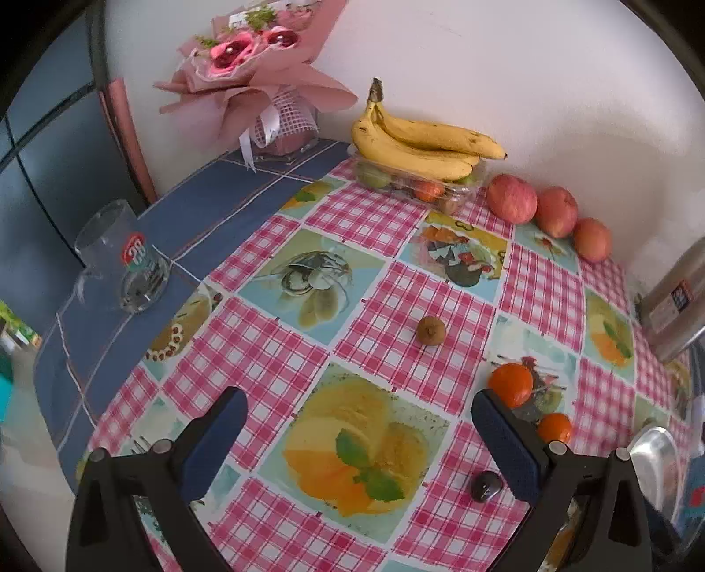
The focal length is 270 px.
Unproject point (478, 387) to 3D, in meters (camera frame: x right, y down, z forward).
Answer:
(0.106, 0.069, 0.214)

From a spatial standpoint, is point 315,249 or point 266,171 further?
point 266,171

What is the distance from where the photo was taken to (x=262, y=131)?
29.3 centimetres

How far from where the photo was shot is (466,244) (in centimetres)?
30.2

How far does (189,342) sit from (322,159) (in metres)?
0.366

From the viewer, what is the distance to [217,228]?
31.8cm

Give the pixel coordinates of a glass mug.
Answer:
(125,260)

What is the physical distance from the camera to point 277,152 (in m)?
0.398

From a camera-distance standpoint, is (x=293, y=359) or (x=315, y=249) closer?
(x=293, y=359)

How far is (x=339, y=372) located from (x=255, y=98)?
0.345 meters

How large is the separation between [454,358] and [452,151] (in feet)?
0.946

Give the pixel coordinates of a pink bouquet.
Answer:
(250,66)

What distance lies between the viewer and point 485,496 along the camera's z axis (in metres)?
0.149

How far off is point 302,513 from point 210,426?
0.463 feet

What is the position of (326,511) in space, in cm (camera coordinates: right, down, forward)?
(-2.3, 15.0, 15.9)

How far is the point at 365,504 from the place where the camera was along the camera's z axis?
6.43 inches

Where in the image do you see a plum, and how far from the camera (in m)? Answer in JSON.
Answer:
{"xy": [486, 485], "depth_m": 0.152}

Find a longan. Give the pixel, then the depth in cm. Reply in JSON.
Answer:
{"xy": [431, 330], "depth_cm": 22.0}

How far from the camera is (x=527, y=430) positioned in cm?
7.2

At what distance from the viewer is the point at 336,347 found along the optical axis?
0.232 meters

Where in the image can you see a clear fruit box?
(440,188)
